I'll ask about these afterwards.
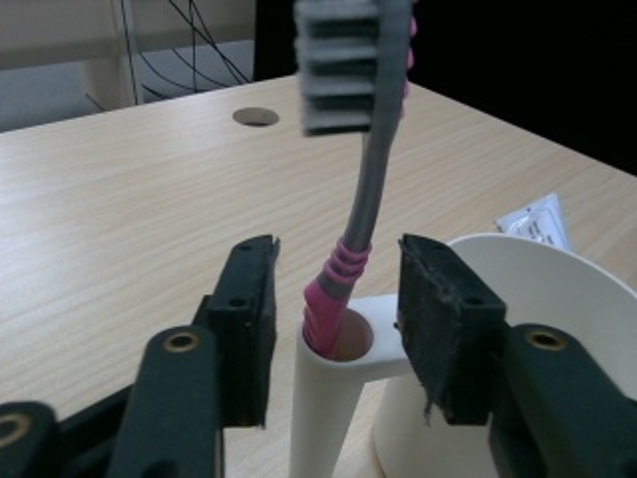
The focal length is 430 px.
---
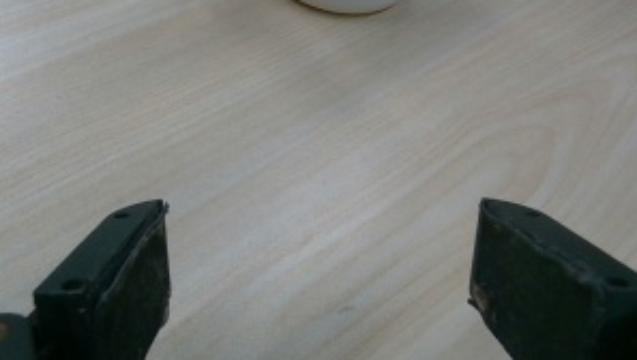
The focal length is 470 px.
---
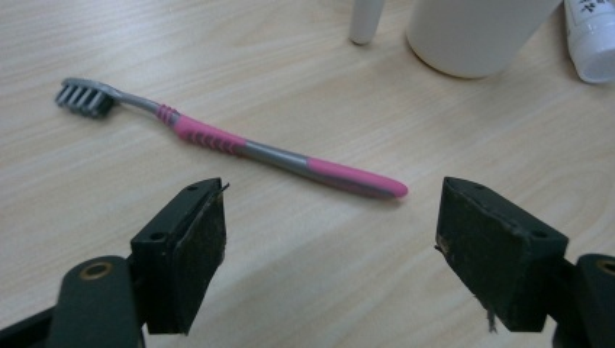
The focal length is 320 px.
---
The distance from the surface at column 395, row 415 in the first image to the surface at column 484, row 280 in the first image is 6.4 cm.
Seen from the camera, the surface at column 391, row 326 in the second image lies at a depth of 12.8 cm.
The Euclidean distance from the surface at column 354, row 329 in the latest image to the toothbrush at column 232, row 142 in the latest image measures 9.9 cm.
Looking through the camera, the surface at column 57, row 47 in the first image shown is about 126.7 cm away.
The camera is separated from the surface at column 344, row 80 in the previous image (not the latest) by 18.0 cm.
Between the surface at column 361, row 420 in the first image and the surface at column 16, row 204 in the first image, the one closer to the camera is the surface at column 361, row 420 in the first image.
